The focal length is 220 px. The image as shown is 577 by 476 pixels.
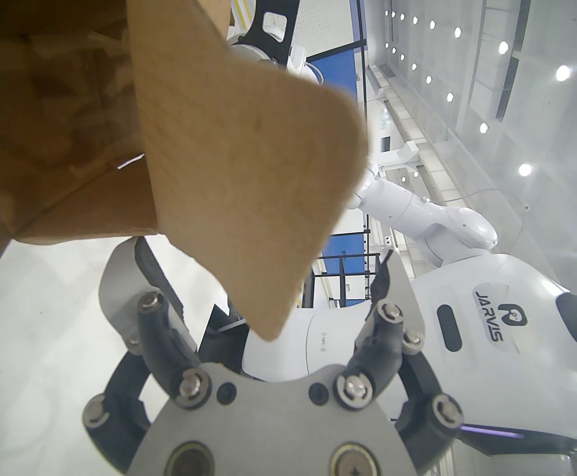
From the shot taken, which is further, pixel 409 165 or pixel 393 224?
pixel 409 165

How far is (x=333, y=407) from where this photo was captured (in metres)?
0.05

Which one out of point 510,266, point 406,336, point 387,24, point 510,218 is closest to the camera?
point 406,336

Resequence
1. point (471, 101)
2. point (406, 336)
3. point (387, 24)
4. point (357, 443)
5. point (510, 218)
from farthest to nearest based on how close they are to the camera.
point (387, 24) → point (471, 101) → point (510, 218) → point (406, 336) → point (357, 443)

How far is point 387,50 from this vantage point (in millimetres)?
5092

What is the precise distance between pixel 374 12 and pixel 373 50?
2.573ft

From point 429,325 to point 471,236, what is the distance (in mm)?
234

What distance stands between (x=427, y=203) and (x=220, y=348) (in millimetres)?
717

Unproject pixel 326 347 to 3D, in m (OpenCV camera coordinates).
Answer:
(0.104, 0.214, 0.434)

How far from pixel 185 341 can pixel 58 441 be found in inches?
9.53

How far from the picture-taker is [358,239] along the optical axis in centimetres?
397.5

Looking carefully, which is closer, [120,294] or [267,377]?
[120,294]

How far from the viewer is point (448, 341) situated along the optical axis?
29.6 centimetres

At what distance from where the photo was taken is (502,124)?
3094mm

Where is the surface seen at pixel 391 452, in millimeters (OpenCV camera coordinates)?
(26, 47, 45)

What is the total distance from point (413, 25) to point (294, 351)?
7113 millimetres

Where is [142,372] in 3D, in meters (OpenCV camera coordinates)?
(-0.050, 0.049, 0.078)

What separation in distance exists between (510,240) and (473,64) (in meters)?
3.06

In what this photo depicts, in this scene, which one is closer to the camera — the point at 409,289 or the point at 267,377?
the point at 409,289

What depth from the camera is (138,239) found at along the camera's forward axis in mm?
100

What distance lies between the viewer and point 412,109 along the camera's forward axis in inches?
200.28

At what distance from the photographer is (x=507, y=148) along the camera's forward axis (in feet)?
10.19

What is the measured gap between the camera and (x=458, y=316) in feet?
0.99
